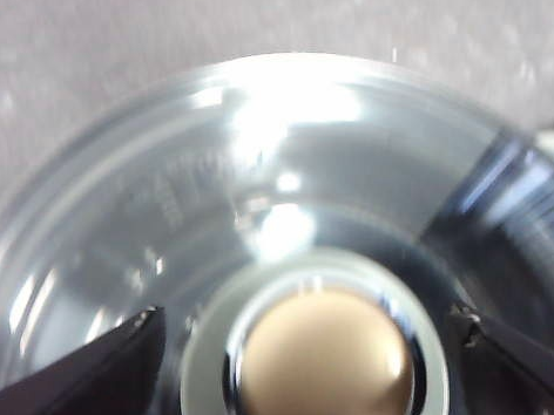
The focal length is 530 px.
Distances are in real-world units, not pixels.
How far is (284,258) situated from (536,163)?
115mm

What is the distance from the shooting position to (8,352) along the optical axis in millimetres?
191

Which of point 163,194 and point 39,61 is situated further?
point 39,61

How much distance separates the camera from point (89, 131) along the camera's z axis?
0.669ft

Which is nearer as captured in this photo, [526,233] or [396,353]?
[396,353]

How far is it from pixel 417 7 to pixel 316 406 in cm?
35.8

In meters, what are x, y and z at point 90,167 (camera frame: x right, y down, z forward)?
(-0.068, -0.015, 0.202)

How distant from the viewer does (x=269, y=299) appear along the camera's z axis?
4.69 inches

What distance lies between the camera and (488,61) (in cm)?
37.9

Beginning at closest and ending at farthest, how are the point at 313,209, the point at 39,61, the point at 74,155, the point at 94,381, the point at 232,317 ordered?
the point at 94,381 → the point at 232,317 → the point at 74,155 → the point at 313,209 → the point at 39,61

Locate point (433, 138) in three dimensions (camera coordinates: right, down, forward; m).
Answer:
(0.064, -0.028, 0.215)

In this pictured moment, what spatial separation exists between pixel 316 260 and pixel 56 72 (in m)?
0.299

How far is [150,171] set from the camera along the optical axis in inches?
8.39

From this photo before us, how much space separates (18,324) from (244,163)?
103 millimetres

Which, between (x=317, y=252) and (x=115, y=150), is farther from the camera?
(x=115, y=150)

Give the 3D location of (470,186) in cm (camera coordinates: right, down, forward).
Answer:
(7.8, -0.8, 21.2)

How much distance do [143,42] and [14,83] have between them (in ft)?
0.291

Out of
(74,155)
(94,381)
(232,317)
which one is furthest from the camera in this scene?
(74,155)

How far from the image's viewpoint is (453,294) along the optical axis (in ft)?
0.730

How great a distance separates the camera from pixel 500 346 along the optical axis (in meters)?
0.102

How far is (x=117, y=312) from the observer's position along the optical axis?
22.3 centimetres

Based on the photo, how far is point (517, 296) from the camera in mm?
204

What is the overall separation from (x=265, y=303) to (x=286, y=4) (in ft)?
1.066
